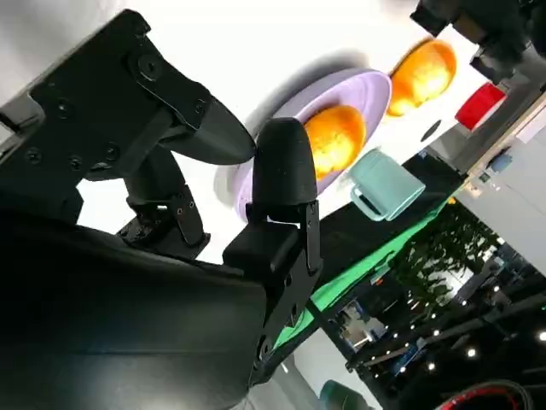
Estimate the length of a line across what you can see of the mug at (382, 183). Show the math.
Real size ~ 9.1 cm
Edges: (358, 208), (401, 165)
Size in the image = sqrt((401 - 358)**2 + (208 - 165)**2) = 61 px
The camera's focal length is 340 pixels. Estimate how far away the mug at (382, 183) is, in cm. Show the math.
Depth = focal length * real size / size in the image = 340 * 9.1 / 61 = 50.7 cm
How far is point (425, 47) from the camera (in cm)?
34.5
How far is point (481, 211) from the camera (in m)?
2.51
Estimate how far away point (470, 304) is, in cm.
402.2
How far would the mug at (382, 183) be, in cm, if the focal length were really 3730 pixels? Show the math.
Depth = focal length * real size / size in the image = 3730 * 9.1 / 61 = 556.4 cm
